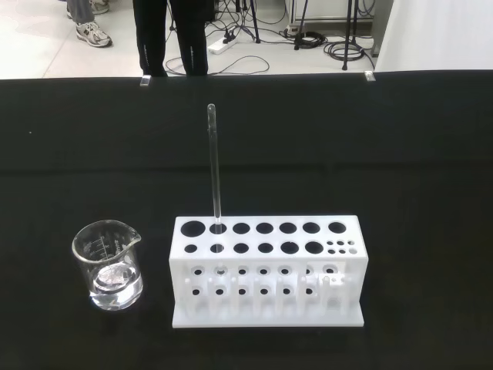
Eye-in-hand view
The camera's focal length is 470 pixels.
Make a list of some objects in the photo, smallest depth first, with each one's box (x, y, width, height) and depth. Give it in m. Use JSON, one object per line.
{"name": "glass stirring rod", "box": [207, 104, 16, 149], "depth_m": 0.485}
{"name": "glass beaker", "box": [72, 220, 71, 91], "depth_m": 0.590}
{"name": "white power strip", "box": [207, 37, 31, 18], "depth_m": 2.831}
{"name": "coiled black cable", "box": [324, 39, 51, 31], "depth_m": 2.845}
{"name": "black tripod", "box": [294, 0, 65, 71], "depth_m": 2.901}

